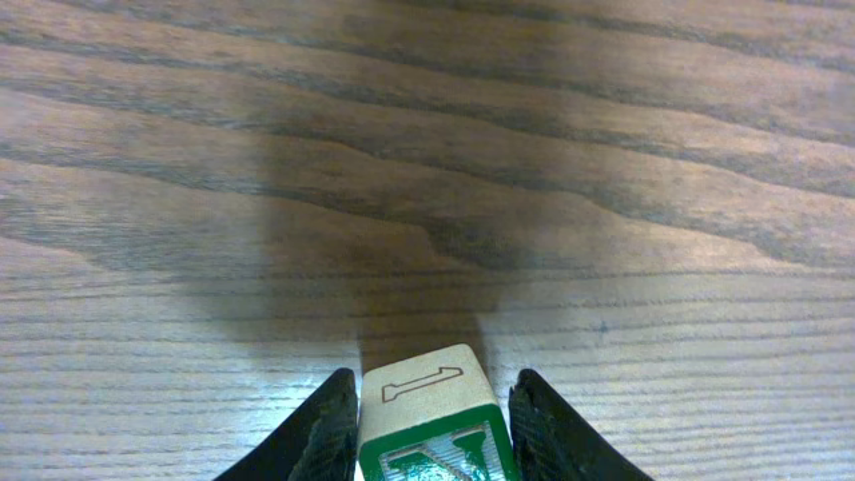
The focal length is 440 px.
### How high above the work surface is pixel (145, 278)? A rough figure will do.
0.00 meters

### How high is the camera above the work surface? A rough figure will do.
0.11 meters

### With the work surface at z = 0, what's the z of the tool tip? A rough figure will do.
0.02 meters

